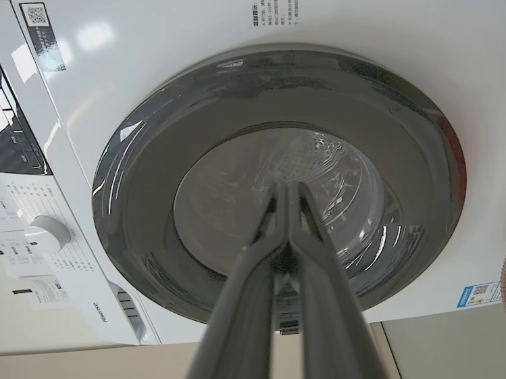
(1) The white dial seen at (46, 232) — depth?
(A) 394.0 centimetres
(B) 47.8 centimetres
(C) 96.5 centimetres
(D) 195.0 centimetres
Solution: B
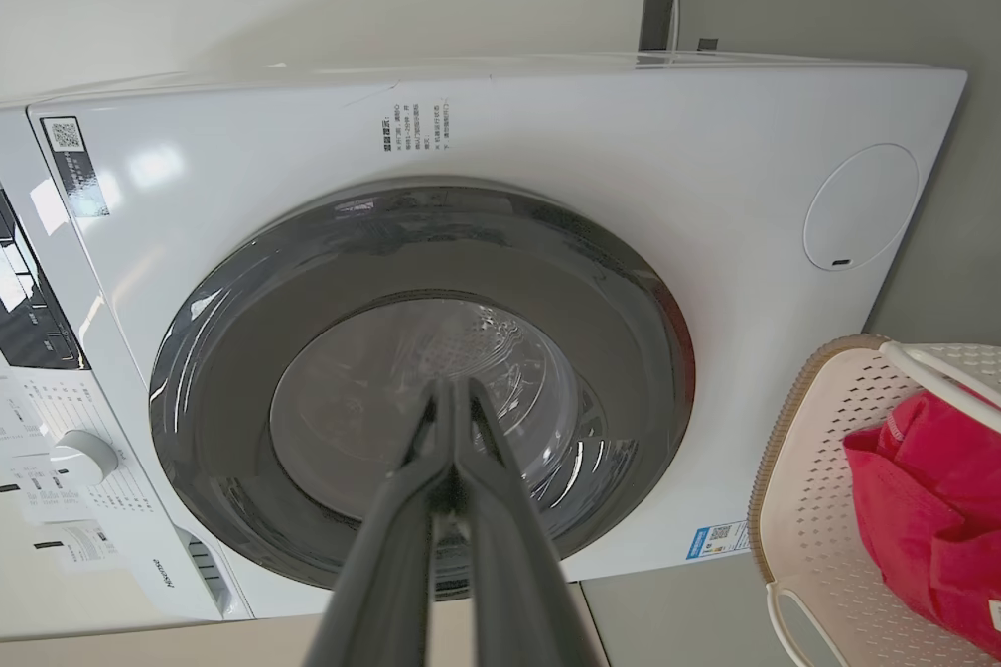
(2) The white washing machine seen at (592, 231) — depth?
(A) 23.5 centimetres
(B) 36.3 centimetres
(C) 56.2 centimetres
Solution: B
